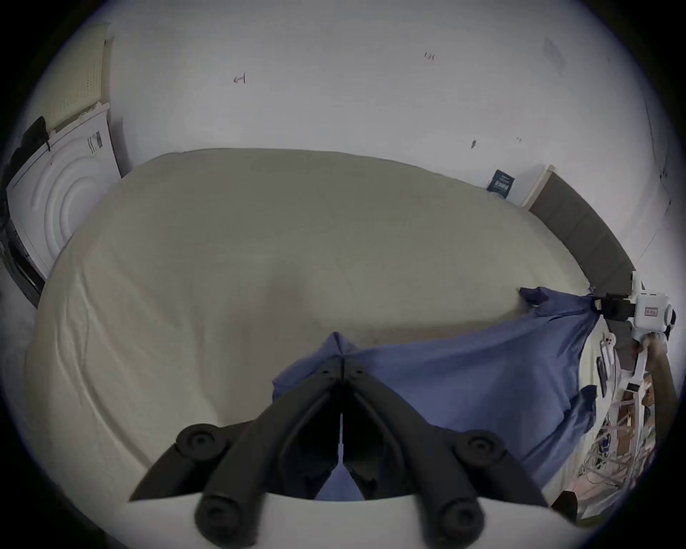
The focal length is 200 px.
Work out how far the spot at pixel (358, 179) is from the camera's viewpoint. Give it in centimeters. ~50.1 centimeters
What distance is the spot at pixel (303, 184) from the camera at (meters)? ~0.430 meters
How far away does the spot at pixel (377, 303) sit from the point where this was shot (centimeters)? ~26.0 centimeters
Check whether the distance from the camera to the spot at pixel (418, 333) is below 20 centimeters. No
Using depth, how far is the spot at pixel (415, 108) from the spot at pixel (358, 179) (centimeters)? ~43.8 centimeters
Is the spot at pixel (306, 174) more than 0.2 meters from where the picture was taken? Yes
